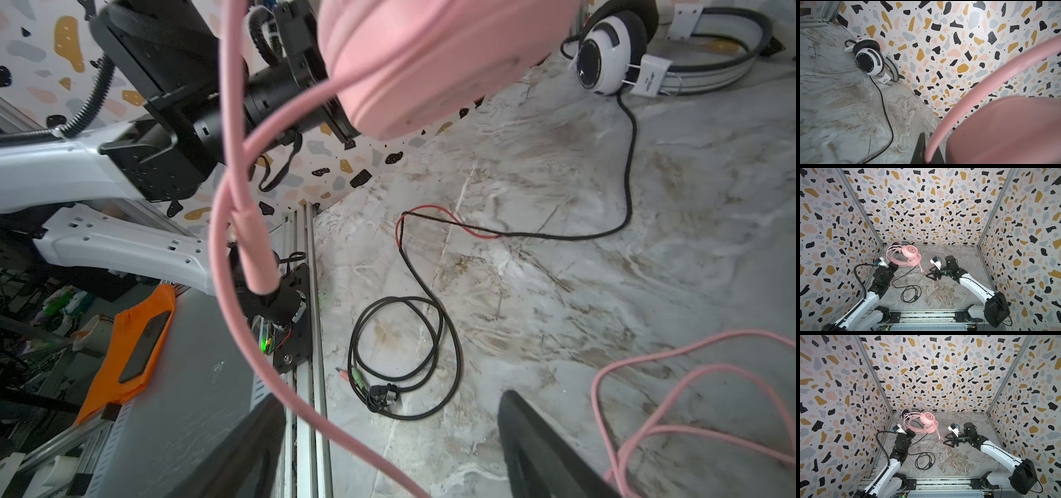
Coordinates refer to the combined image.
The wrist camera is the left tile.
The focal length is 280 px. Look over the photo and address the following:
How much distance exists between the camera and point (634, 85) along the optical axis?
40.0 cm

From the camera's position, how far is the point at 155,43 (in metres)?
0.192

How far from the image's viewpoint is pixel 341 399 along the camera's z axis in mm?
371

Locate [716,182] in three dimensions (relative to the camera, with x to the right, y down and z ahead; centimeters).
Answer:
(35.8, -6.6, 30.8)

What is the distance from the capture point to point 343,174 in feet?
2.343

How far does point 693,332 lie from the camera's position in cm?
24.7

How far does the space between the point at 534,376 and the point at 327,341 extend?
289 millimetres

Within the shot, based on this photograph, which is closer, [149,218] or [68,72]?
[68,72]

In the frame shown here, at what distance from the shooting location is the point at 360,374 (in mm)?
376

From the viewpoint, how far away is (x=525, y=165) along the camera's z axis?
45.3 cm

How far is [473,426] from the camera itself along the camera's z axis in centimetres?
28.3

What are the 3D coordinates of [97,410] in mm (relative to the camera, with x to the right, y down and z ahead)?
(-628, 328, 595)

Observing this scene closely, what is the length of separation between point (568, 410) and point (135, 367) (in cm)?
84.2

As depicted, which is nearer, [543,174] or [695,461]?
[695,461]

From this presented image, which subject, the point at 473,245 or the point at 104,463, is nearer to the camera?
the point at 473,245

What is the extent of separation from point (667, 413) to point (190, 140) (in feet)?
1.486

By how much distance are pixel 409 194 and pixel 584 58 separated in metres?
0.346

